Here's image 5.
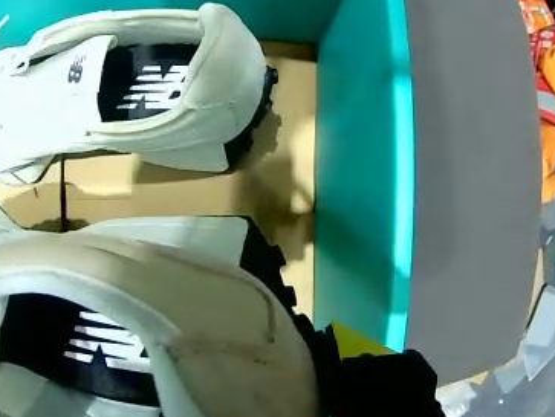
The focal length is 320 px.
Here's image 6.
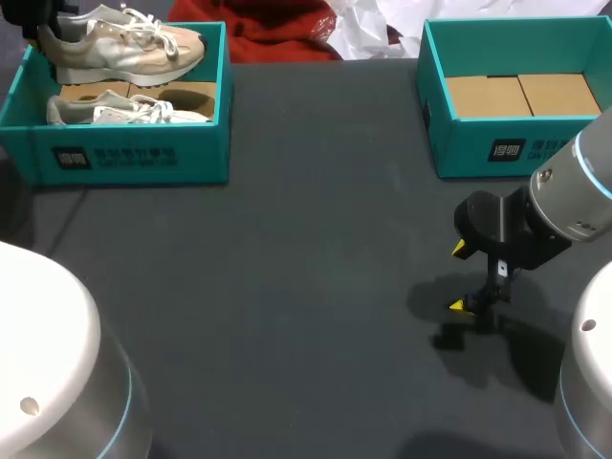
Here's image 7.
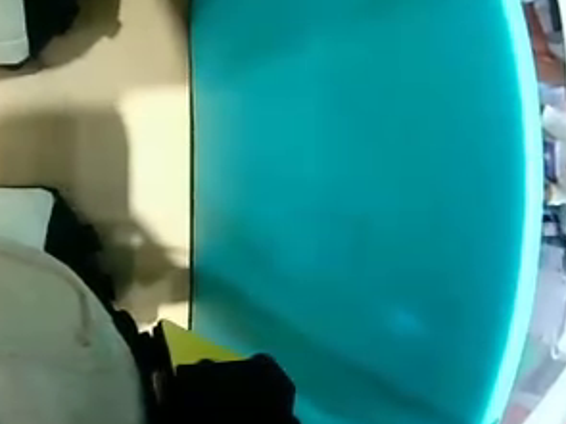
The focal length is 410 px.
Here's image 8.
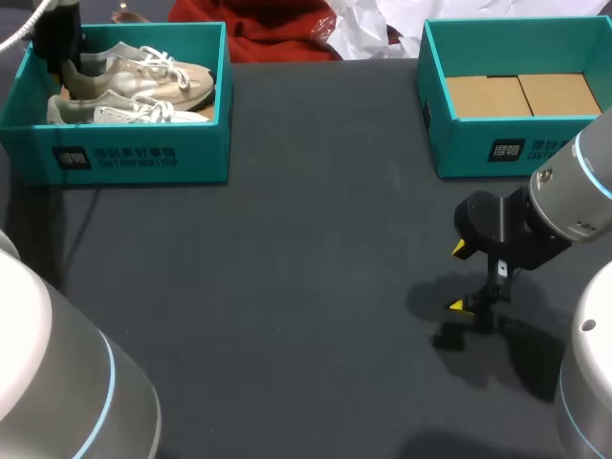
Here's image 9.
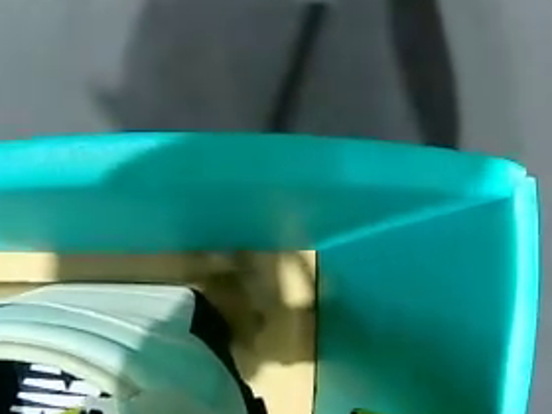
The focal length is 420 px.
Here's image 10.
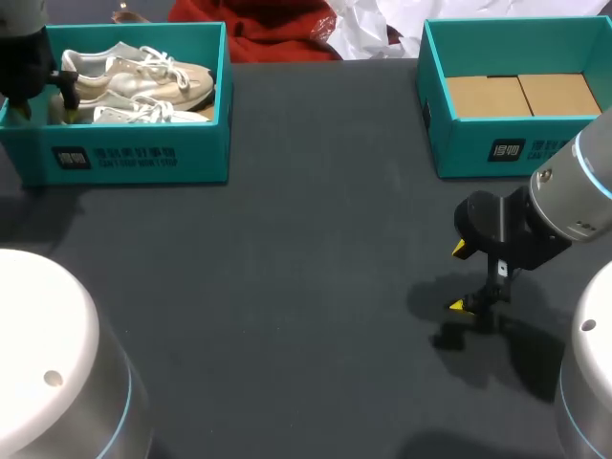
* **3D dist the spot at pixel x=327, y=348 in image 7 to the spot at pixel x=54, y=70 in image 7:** 5.3 inches
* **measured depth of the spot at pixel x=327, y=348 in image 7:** 3.8 inches
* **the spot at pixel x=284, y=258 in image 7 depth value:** 4.4 inches
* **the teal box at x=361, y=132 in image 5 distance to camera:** 6.1 inches
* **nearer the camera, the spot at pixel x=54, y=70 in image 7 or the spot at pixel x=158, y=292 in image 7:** The spot at pixel x=54, y=70 in image 7
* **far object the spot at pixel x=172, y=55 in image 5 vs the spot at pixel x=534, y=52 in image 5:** The spot at pixel x=534, y=52 in image 5
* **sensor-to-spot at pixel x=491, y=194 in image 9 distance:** 3.0 inches
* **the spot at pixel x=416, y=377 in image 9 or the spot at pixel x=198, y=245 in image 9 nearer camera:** The spot at pixel x=416, y=377 in image 9
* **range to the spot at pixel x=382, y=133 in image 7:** 3.2 inches
